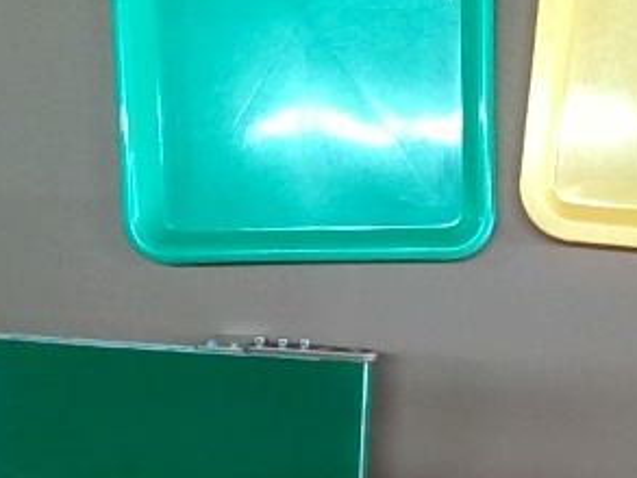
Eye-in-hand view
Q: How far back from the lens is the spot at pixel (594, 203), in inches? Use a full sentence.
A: The camera depth at the spot at pixel (594, 203) is 22.2 inches.
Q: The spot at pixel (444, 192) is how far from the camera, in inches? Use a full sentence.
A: The spot at pixel (444, 192) lies at roughly 22.9 inches from the camera.
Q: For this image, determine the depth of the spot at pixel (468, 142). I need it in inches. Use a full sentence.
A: The depth of the spot at pixel (468, 142) is 22.6 inches.
